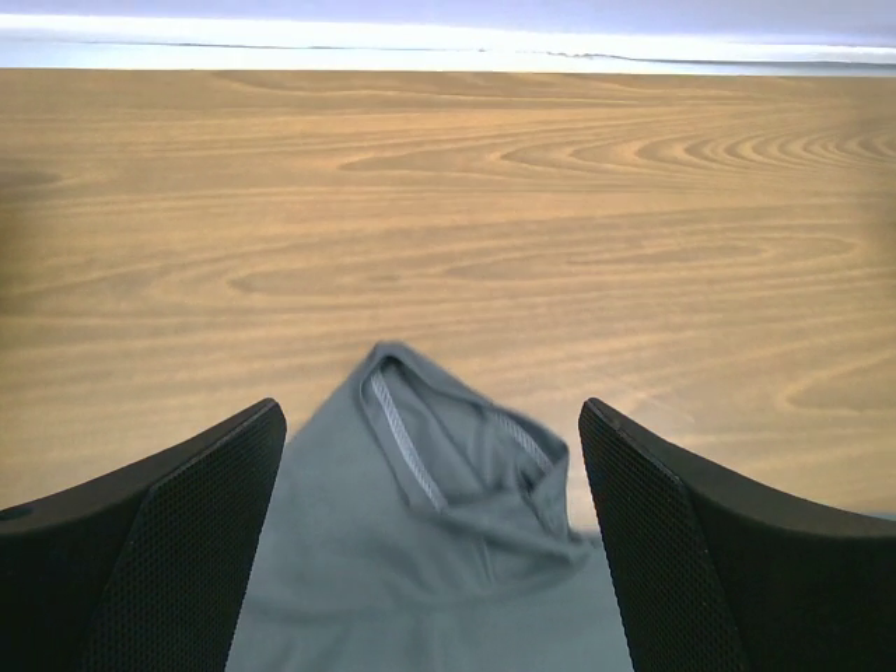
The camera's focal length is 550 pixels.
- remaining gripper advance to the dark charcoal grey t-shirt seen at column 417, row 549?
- 1.0 cm.
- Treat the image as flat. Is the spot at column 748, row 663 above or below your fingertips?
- Below.
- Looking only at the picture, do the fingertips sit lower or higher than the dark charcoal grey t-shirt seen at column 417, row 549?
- Higher.
